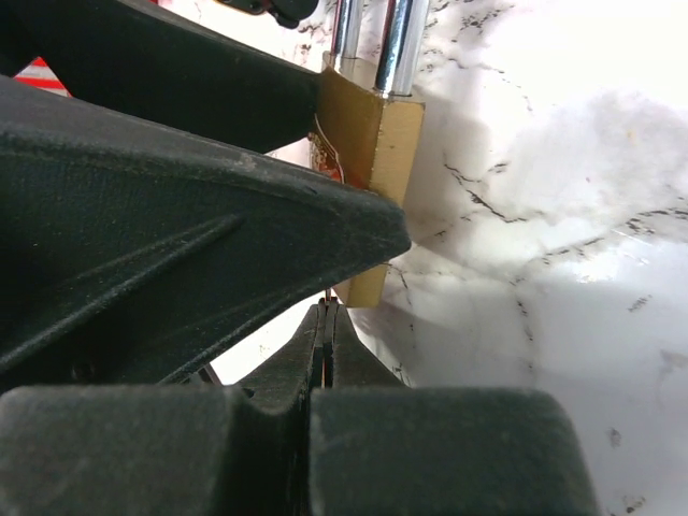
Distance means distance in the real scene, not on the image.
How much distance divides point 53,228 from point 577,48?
0.338ft

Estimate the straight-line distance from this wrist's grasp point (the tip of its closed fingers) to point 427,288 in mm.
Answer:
39

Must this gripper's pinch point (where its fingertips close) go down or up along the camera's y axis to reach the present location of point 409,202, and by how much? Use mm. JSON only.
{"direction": "up", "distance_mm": 37}

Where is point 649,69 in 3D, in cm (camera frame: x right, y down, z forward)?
(5.4, -3.4, 7.5)

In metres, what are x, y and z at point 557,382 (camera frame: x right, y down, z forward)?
(0.049, 0.028, 0.097)

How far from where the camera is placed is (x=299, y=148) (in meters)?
0.180

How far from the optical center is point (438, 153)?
0.387 ft

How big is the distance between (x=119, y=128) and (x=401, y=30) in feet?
0.171

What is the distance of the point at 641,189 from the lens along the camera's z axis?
7.8 centimetres

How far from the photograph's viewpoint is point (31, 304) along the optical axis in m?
0.073

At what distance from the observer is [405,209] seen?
5.17 inches

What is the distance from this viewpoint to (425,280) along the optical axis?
128mm

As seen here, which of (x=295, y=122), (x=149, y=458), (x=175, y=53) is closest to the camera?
(x=149, y=458)

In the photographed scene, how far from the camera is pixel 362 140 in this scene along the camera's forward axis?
87 millimetres

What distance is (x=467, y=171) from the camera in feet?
0.362

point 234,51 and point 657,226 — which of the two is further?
point 234,51

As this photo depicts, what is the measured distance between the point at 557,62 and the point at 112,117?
86 mm

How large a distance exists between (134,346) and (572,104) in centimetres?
10.4

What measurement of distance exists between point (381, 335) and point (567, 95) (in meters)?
0.093

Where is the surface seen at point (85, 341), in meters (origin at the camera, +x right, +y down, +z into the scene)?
(-0.052, 0.016, 0.083)

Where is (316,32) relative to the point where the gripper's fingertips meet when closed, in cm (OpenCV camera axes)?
(-0.5, -10.6, 1.1)

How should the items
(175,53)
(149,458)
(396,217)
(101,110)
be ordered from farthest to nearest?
(175,53)
(396,217)
(101,110)
(149,458)

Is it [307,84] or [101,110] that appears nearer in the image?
[101,110]

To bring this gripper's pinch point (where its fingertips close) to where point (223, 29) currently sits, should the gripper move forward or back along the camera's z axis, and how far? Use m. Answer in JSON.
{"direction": "forward", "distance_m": 0.085}

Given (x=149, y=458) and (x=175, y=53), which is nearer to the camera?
(x=149, y=458)

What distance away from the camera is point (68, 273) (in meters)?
0.073

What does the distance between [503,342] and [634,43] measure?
0.069m
